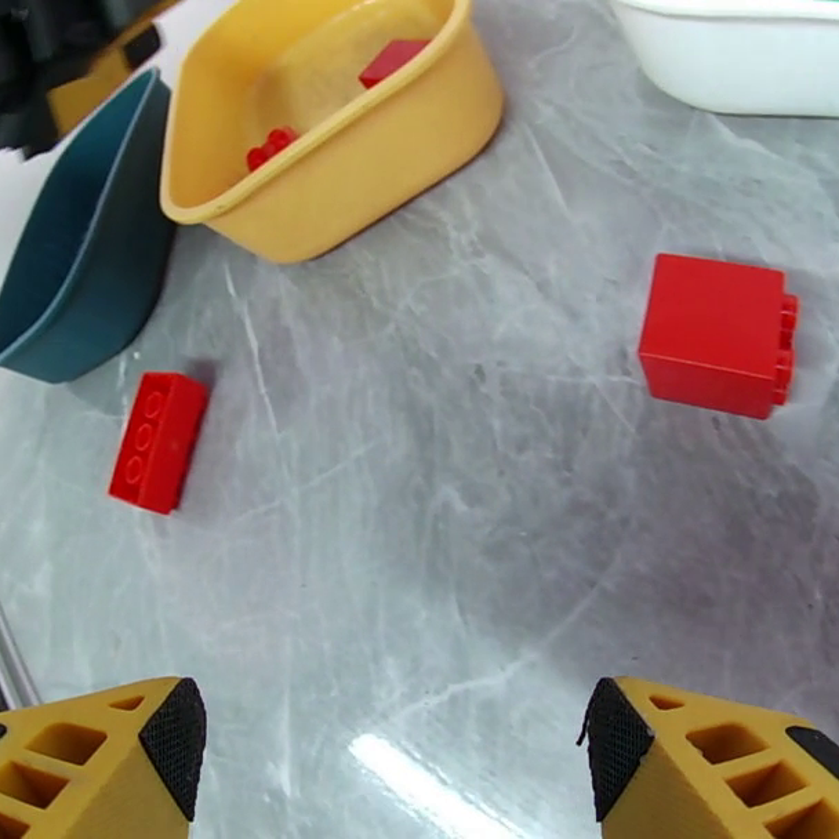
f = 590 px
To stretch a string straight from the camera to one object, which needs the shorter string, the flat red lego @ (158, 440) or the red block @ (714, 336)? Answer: the red block
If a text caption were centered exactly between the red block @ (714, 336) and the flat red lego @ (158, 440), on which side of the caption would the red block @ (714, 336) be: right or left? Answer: right
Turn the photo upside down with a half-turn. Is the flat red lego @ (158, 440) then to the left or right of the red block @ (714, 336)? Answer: right
